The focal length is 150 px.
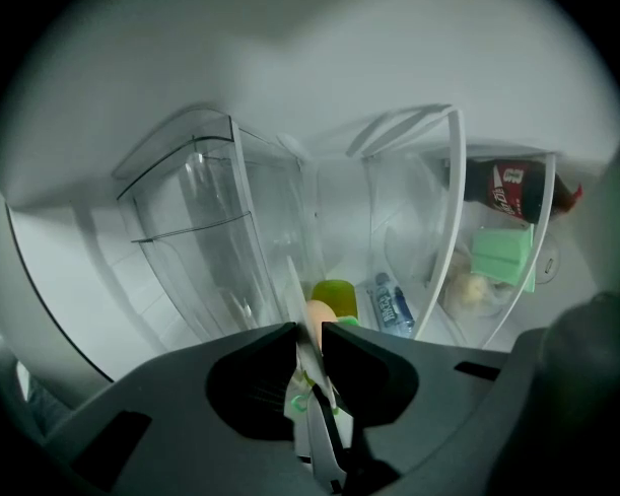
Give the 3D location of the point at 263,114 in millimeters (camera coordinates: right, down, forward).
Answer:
(-35, -99, 90)

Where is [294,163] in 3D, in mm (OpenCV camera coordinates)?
(-31, -170, 286)

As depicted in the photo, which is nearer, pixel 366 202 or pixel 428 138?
pixel 428 138

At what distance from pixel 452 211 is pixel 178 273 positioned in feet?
0.812

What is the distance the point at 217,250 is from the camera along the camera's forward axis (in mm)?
112

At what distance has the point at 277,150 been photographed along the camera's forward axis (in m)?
0.186

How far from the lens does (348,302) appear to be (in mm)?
326

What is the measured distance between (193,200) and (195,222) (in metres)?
0.017

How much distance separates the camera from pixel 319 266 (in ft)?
1.431

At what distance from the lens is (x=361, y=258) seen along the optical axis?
0.423m

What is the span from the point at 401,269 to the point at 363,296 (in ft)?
0.469

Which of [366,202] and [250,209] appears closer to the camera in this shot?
[250,209]

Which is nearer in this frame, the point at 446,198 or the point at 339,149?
the point at 339,149

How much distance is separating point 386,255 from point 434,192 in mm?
217

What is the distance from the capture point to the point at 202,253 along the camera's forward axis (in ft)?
0.368

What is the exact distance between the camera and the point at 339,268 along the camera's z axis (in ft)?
1.457

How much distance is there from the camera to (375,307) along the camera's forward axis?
0.364 m
